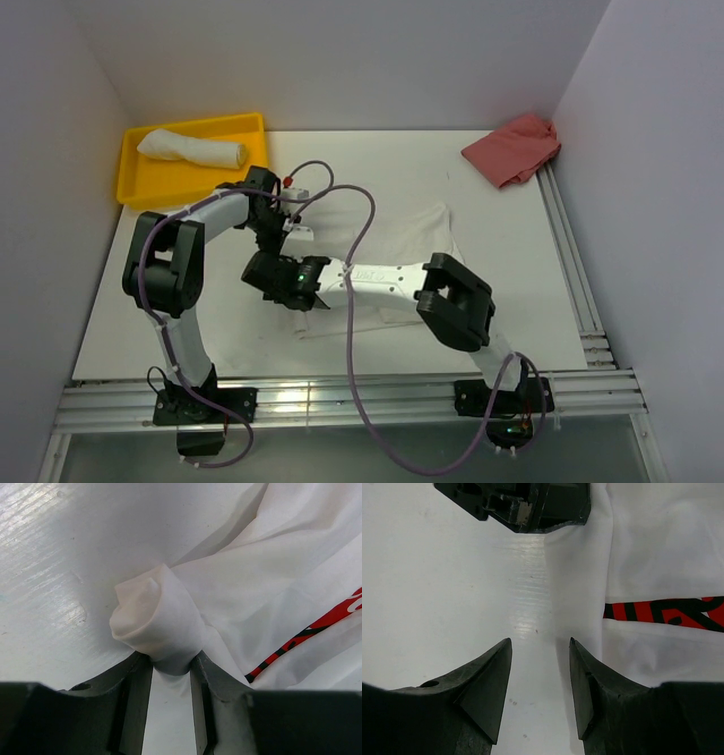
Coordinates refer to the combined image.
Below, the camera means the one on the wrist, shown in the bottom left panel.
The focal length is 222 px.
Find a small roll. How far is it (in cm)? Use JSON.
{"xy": [158, 616], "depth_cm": 12.0}
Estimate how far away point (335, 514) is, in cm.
13.7
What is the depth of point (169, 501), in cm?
11.0
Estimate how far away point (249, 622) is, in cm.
17.0
